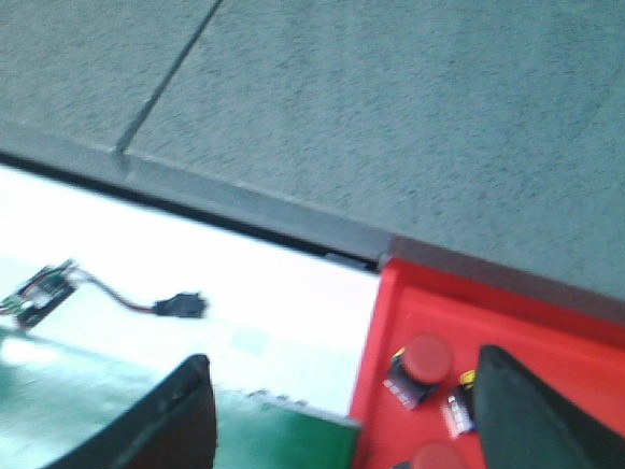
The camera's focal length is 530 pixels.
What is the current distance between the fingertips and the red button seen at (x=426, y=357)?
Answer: 27.9 cm
